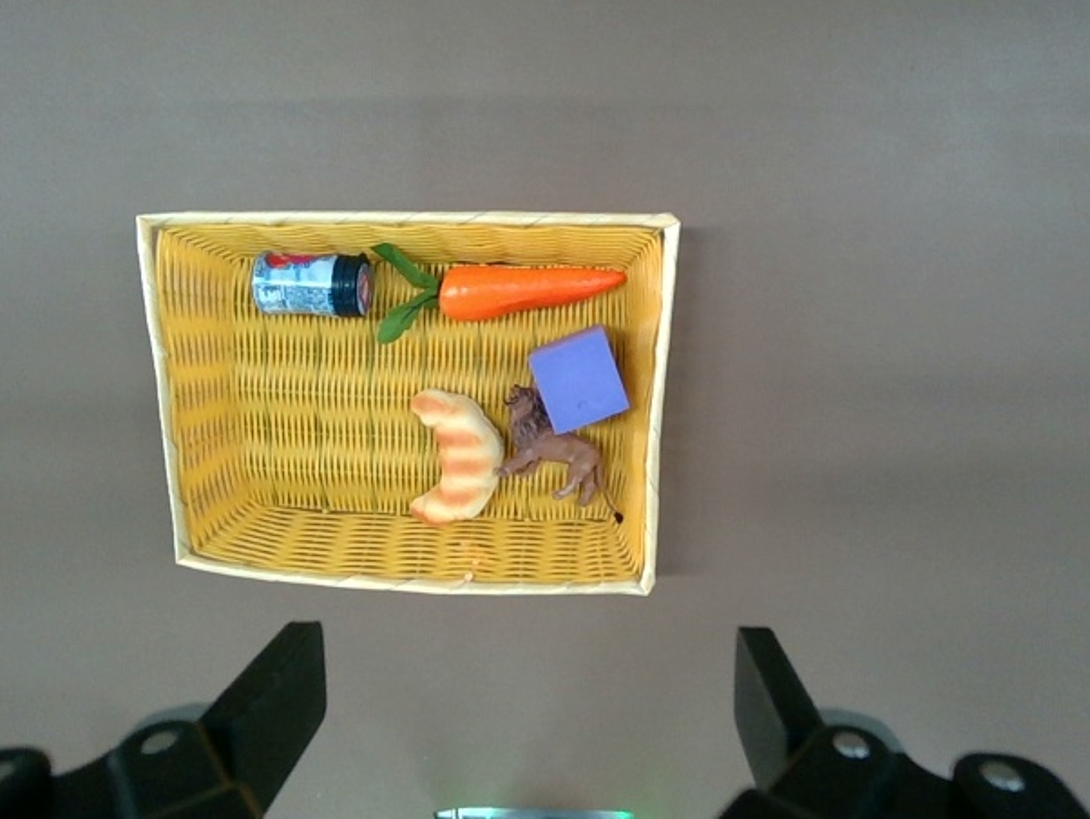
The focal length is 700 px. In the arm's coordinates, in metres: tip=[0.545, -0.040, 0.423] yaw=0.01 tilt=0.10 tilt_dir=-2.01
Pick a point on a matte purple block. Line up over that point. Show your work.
Matte purple block: at (576, 375)
Where the gripper would land: (584, 369)
Gap right in the picture: about -0.006 m
Gap up in the picture: about -0.005 m
Picture right, in the arm's axes = (cos(yaw), sin(yaw)) = (cos(0.01), sin(0.01)) = (1.000, 0.010)
Picture up, in the arm's axes = (-sin(yaw), cos(yaw)) = (-0.010, 1.000)
Move = gap right * picture right + gap up * picture up = -0.006 * (1.000, 0.010) + (-0.005) * (-0.010, 1.000) = (-0.006, -0.005) m
New position = tip + move = (0.545, -0.040) + (-0.006, -0.005) = (0.539, -0.045) m
Distance to move = sqrt((-0.006)^2 + (-0.005)^2) = 0.008 m
Lined up to begin with (within 0.02 m)? 0.008 < 0.02, so yes
